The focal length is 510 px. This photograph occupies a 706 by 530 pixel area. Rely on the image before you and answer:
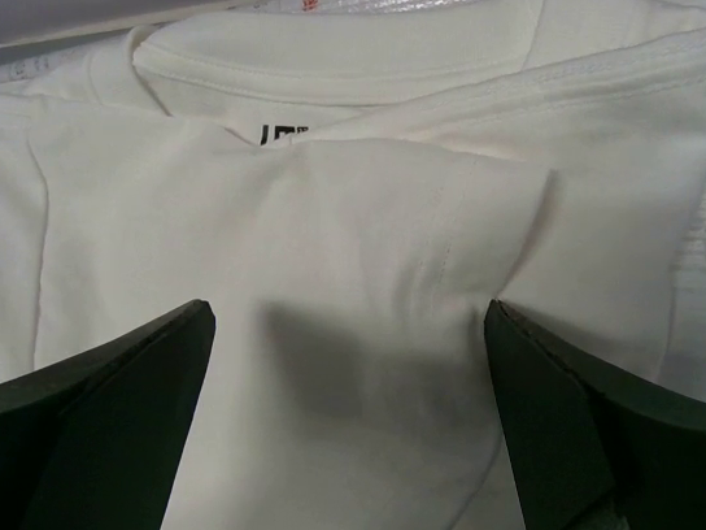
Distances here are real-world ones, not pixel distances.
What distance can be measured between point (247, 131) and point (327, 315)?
7.5cm

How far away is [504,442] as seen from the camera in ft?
0.47

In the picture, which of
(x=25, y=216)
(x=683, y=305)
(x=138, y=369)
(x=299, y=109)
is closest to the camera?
(x=138, y=369)

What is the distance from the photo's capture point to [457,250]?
0.14 m

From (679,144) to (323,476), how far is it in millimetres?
142

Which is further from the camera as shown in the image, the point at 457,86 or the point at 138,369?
the point at 457,86

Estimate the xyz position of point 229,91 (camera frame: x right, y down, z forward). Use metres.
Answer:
(-0.045, -0.063, 0.186)

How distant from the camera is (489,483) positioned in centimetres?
14.7

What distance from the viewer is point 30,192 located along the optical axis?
0.23 m

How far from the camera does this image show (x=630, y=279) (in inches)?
5.11

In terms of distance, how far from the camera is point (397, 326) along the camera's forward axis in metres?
0.15

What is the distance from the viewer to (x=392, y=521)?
15.7cm

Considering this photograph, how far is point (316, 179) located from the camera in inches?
6.64

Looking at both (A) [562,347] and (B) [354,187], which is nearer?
(A) [562,347]

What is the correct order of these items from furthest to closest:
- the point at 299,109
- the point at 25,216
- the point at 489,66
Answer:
the point at 25,216
the point at 299,109
the point at 489,66

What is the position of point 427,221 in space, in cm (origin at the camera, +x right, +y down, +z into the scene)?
(2.2, -1.3, 14.6)

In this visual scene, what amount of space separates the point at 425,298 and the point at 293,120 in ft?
0.26

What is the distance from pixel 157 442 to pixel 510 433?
83 mm

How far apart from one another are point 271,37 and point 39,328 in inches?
6.36

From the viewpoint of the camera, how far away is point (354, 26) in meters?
0.17

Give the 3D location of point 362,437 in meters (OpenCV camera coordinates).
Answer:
(0.003, 0.054, 0.161)

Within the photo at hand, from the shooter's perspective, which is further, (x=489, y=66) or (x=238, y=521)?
(x=238, y=521)

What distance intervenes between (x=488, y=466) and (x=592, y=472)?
0.235 ft
